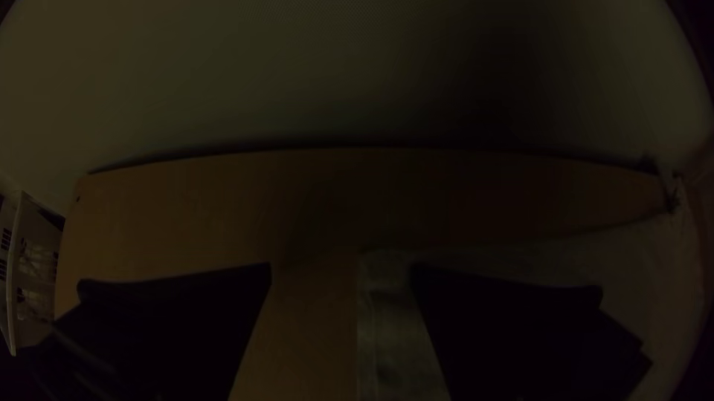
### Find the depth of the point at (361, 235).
0.133 meters.

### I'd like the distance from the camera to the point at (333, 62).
0.114 meters.

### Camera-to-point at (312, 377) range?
0.106 meters.

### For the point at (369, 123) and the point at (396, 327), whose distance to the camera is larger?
The point at (369, 123).

